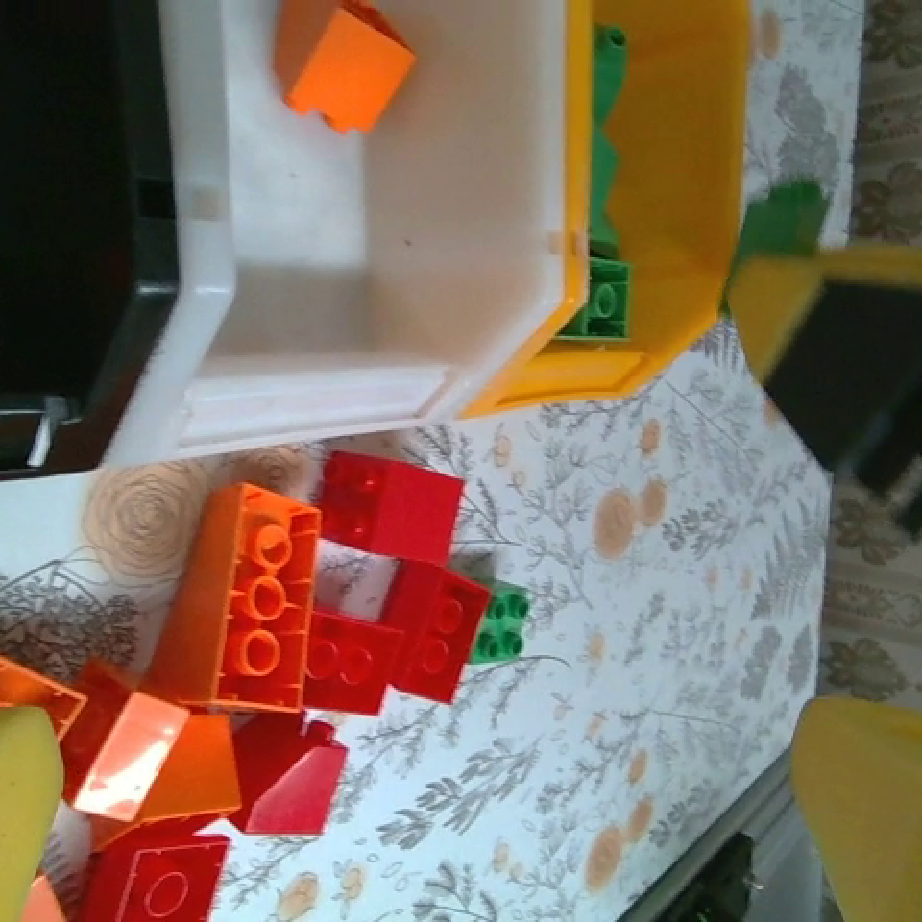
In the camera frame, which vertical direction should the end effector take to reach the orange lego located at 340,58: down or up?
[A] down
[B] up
B
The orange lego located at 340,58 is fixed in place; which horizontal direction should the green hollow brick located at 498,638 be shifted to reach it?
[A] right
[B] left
B
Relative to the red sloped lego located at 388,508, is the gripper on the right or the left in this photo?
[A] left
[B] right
B
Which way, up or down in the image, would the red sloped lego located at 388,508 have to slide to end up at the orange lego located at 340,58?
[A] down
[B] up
B
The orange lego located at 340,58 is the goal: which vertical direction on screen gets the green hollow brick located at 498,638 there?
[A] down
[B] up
B
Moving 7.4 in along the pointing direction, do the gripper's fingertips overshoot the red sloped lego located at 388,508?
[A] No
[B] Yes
B
